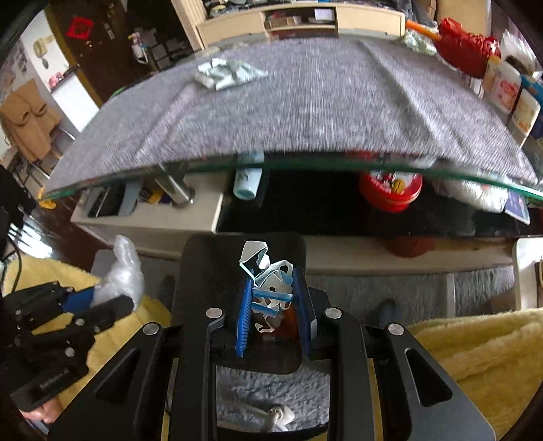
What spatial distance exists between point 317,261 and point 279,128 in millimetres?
330

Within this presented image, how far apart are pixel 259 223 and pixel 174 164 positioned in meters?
0.177

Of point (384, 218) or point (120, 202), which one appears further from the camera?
point (120, 202)

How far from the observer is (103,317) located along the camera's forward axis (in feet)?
0.317

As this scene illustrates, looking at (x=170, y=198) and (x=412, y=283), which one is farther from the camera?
(x=412, y=283)

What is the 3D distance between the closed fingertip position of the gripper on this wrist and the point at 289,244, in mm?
157

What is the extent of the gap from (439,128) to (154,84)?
545 millimetres

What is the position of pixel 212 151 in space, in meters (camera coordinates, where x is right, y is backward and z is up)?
(-0.051, -0.169, 0.063)

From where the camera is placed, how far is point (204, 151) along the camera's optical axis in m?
0.172

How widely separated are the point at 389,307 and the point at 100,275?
0.958 metres

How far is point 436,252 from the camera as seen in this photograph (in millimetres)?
345

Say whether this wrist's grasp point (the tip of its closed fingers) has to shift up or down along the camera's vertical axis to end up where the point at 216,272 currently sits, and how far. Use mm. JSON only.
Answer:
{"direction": "down", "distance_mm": 34}

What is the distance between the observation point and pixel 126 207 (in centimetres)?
37.6

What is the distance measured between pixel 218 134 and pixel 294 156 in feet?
0.263

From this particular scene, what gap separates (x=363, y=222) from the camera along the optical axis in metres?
0.298

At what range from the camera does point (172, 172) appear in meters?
0.181

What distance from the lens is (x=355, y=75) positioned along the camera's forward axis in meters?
0.205

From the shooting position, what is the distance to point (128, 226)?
37.0cm

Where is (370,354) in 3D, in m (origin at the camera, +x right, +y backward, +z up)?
(0.038, -0.061, -0.050)

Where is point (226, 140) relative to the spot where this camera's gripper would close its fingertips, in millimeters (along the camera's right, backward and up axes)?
(-41, -43, 110)

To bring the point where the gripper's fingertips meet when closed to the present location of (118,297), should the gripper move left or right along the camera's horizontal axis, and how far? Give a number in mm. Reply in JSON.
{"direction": "left", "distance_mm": 112}

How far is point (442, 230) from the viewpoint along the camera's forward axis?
0.270m

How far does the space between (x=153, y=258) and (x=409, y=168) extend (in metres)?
0.674

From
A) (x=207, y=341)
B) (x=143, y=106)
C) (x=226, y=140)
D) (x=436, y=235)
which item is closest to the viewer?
(x=207, y=341)

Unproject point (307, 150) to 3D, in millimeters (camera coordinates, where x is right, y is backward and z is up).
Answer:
(28, -150, 56)

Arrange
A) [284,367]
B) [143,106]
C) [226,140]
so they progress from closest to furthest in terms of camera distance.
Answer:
1. [226,140]
2. [284,367]
3. [143,106]

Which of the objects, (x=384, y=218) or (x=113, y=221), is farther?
(x=113, y=221)
